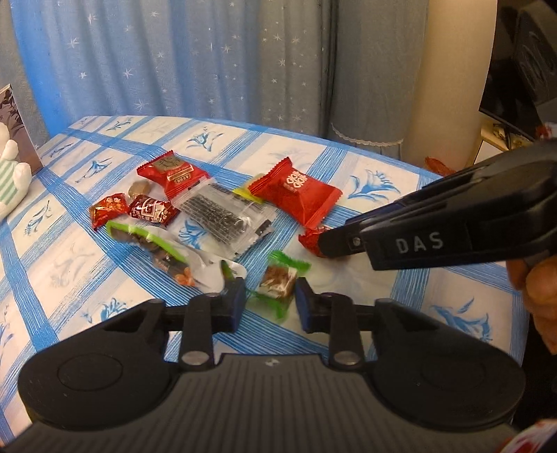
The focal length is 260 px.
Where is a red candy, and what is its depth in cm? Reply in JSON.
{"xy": [298, 194], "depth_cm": 20.4}
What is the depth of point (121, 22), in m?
0.45
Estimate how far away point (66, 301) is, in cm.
16.5
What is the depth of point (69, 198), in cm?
26.2
